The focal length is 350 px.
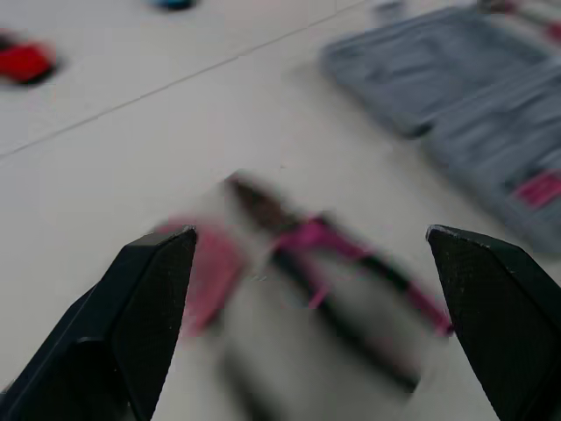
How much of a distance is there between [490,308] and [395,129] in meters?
0.217

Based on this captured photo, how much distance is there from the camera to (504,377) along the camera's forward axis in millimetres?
68

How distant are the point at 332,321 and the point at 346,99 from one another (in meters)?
0.189

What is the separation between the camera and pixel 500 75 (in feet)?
1.008

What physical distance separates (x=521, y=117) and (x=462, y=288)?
25.2 cm

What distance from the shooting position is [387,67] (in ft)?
1.035

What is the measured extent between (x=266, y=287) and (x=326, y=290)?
32 millimetres

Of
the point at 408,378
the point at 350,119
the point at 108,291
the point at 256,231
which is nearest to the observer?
the point at 108,291

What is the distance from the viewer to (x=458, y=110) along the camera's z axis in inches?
10.84

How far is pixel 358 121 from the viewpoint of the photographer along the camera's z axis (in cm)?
27.4

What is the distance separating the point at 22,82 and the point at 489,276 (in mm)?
366

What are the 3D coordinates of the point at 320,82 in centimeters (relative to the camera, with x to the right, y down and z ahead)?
(3.4, -11.1, 30.2)

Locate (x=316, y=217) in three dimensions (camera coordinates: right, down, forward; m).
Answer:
(0.021, 0.004, 0.213)

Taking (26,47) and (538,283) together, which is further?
(26,47)

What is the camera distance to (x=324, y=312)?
7.13 inches

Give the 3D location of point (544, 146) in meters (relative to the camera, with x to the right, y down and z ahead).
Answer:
(0.193, -0.046, 0.250)

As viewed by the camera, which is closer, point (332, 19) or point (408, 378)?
point (408, 378)

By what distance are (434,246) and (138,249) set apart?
7.8cm

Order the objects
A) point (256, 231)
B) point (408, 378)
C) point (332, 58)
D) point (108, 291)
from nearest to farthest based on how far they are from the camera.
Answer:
point (108, 291) < point (408, 378) < point (256, 231) < point (332, 58)

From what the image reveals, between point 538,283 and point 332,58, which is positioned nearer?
point 538,283

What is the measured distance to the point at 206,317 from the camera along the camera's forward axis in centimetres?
17.9

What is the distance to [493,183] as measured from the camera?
0.234 meters

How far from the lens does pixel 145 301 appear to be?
6.6 centimetres
